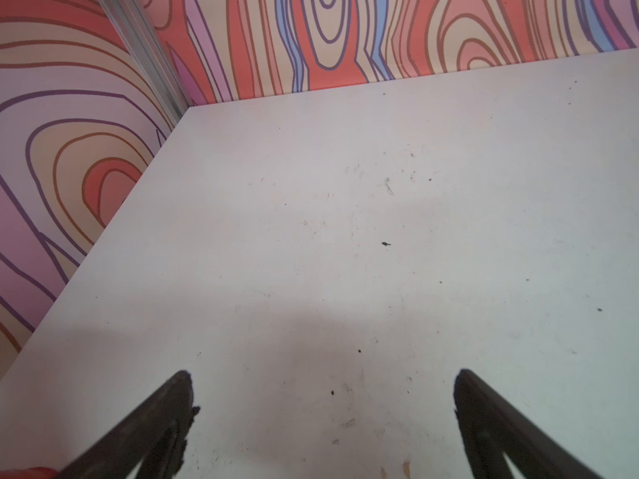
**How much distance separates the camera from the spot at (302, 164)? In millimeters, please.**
Somewhere near 307 mm.

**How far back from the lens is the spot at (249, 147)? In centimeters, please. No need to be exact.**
35 cm, roughly.

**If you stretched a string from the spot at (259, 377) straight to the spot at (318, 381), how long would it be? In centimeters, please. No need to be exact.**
Around 4 cm, point to point.

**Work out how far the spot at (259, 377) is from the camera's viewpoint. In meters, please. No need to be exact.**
Depth: 0.18 m.

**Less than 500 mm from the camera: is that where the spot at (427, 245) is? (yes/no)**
Yes

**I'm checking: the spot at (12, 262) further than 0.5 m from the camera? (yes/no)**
No

